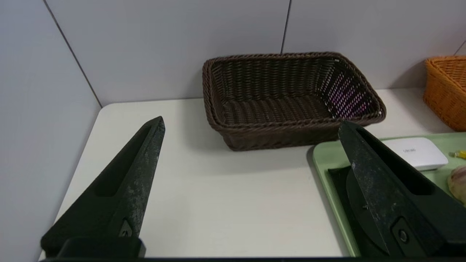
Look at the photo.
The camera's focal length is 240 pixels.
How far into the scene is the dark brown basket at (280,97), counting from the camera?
53.3 centimetres
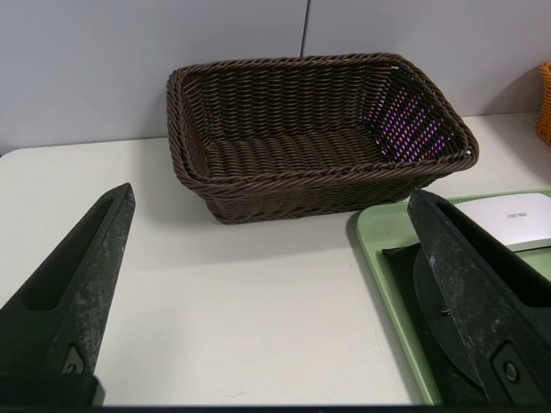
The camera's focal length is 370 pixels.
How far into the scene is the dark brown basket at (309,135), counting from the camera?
50.0 centimetres
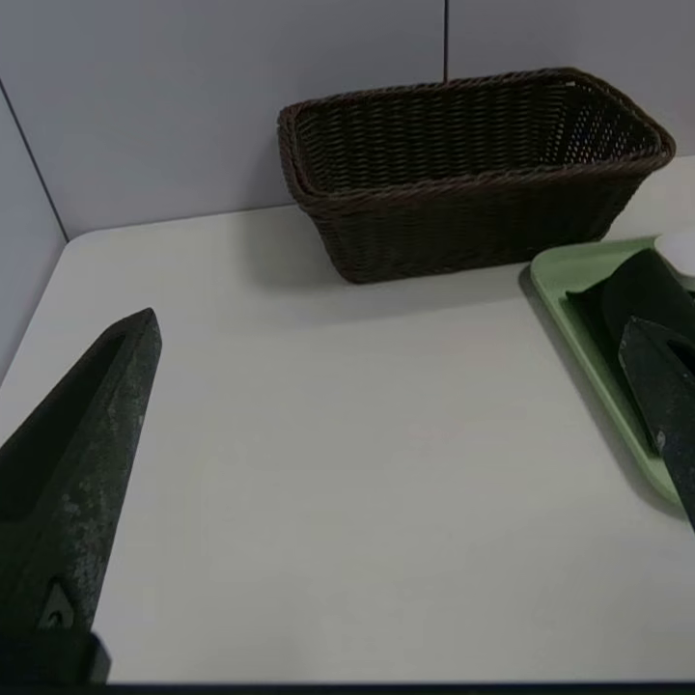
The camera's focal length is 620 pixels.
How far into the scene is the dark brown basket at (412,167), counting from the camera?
61.5 centimetres
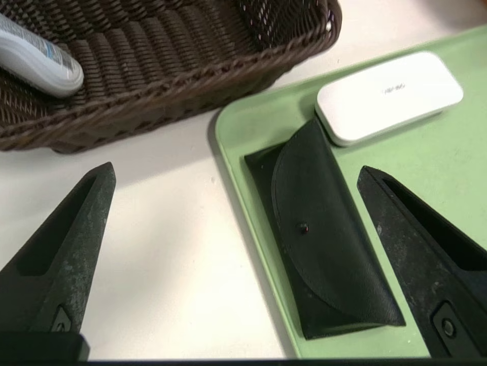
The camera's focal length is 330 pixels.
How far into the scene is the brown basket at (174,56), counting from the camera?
34.3 centimetres
